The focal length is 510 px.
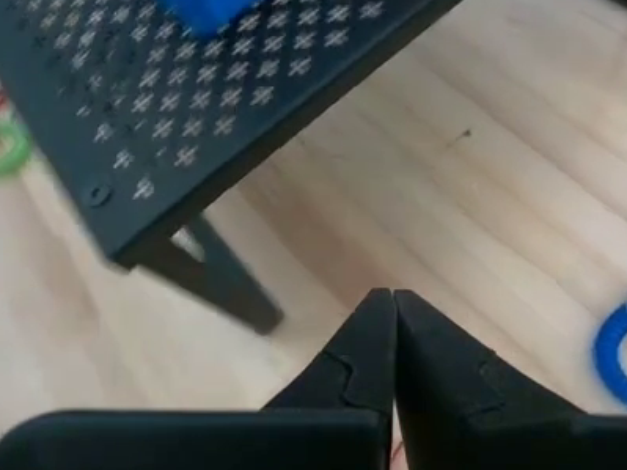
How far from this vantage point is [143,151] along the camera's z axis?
0.563 feet

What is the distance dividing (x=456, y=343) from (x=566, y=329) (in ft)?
0.64

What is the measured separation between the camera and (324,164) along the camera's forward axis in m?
0.31

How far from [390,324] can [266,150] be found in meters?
0.10

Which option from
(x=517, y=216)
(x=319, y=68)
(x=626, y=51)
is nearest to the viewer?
(x=319, y=68)

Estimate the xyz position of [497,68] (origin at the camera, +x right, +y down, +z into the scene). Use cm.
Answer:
(11.6, -10.5, 30.9)

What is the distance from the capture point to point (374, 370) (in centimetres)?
6.9

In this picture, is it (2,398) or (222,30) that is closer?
(222,30)

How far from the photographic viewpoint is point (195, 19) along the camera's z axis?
0.18m

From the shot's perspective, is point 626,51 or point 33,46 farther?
point 626,51

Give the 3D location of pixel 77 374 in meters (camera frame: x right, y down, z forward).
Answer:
(-0.133, 0.080, 0.301)

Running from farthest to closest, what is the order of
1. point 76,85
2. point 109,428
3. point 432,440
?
point 76,85 > point 432,440 > point 109,428

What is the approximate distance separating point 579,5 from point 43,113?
314 millimetres

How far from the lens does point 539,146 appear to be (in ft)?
0.92

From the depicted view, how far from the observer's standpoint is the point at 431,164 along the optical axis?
0.966 feet

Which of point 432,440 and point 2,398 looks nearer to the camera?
point 432,440

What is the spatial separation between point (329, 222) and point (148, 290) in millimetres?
115

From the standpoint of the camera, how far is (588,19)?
0.31 metres

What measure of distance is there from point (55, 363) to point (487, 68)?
316 millimetres

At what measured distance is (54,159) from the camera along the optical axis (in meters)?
0.18

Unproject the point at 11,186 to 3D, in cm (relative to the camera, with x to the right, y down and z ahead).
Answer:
(-21.3, -3.5, 37.4)

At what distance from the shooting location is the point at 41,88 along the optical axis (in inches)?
7.78

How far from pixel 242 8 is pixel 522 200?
0.18 metres
